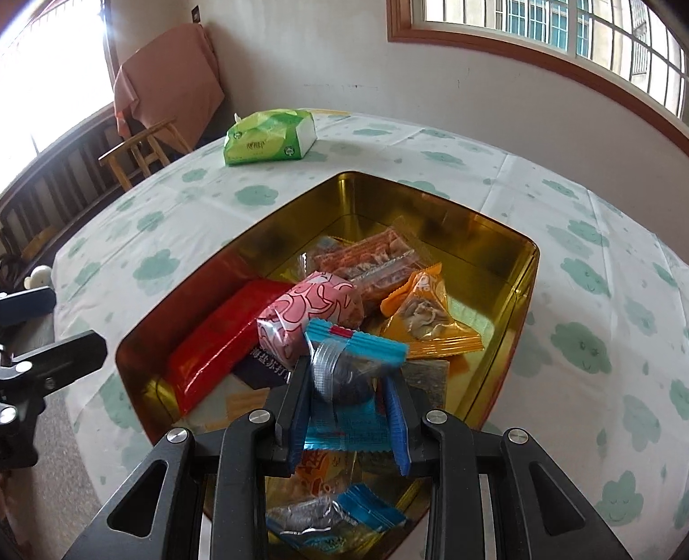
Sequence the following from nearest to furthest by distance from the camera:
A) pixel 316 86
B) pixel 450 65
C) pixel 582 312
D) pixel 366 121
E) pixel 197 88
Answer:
pixel 582 312 < pixel 366 121 < pixel 450 65 < pixel 316 86 < pixel 197 88

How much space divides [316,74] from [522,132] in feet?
3.59

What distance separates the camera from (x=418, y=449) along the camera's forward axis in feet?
0.21

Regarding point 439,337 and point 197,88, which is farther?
point 197,88

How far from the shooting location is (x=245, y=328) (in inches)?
6.05

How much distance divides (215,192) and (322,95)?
131.9 cm

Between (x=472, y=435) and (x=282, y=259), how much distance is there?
194 millimetres

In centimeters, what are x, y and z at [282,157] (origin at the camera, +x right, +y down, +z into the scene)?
(-9.4, -18.6, 38.2)

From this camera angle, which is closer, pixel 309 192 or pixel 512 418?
pixel 512 418

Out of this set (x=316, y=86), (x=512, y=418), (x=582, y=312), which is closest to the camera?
(x=512, y=418)

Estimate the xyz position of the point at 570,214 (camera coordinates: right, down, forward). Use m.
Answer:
(0.308, -0.094, 0.276)

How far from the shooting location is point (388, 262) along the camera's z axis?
0.607ft

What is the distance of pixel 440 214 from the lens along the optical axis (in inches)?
8.10

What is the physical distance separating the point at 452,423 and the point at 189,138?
7.755 feet

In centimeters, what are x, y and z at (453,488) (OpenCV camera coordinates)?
(2.5, 4.7, 4.6)

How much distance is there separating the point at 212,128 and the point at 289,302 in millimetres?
2785

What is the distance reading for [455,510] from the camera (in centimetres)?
3.9

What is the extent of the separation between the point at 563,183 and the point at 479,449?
19.30 inches

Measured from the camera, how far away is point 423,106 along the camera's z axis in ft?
3.33

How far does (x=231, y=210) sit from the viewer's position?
30.3 centimetres

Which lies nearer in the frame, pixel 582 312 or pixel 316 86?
pixel 582 312

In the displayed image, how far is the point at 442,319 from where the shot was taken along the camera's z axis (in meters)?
0.15

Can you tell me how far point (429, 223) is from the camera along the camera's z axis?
8.61 inches
